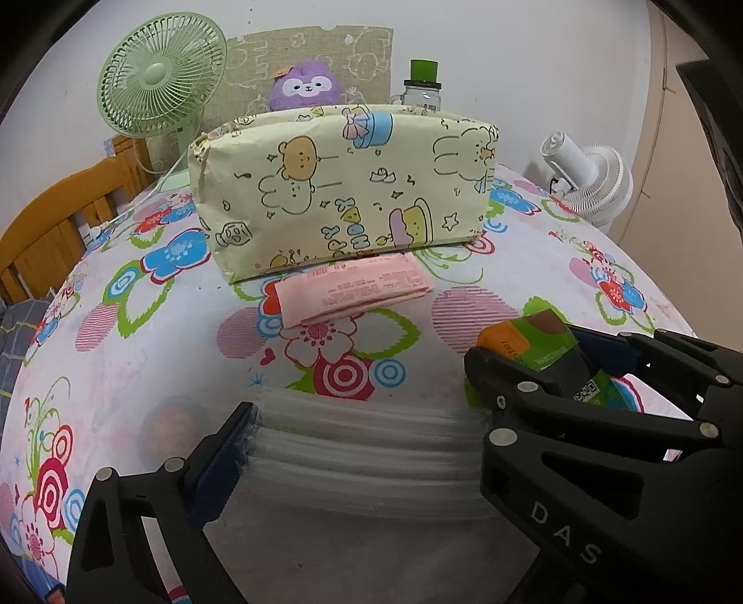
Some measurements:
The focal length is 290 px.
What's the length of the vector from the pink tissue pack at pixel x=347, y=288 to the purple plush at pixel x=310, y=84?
Around 0.473 metres, point to point.

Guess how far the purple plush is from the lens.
About 0.370 metres from the camera.

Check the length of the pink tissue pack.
It's 0.093 metres long.

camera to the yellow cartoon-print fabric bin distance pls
Estimated at 0.136 metres.

